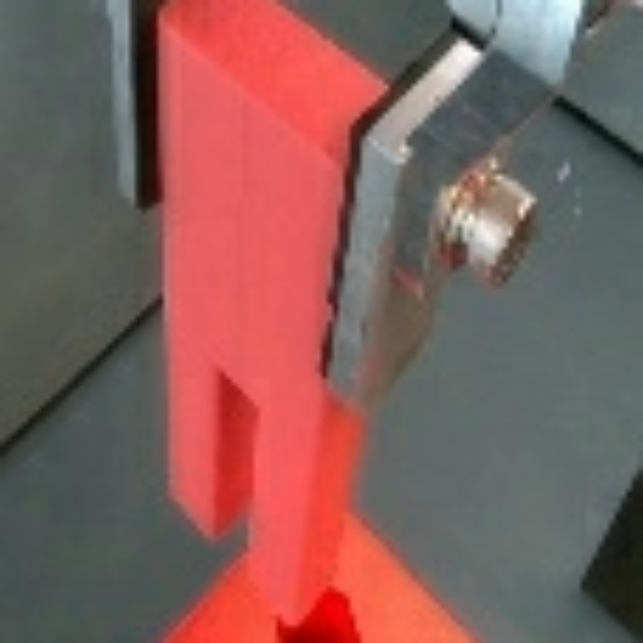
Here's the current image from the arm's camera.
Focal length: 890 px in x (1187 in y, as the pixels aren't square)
Distance from camera: which is greater, the spot at pixel column 109, row 81 or the spot at pixel column 211, row 369?
the spot at pixel column 109, row 81
What's the z-distance of the spot at pixel column 296, row 177 from the camera?
approx. 0.131 meters
distance the spot at pixel column 279, row 470 and the spot at pixel column 313, row 634
approx. 0.246 meters
Give an estimate of the distance between the spot at pixel column 296, row 177 and the spot at pixel column 549, row 42.
approx. 0.040 meters
farther from camera: the spot at pixel column 279, row 470 or the spot at pixel column 549, row 42?
the spot at pixel column 279, row 470
depth from camera for the spot at pixel column 313, row 634
approx. 0.397 meters
What's the camera depth reading for the spot at pixel column 623, row 267?
approx. 0.565 meters
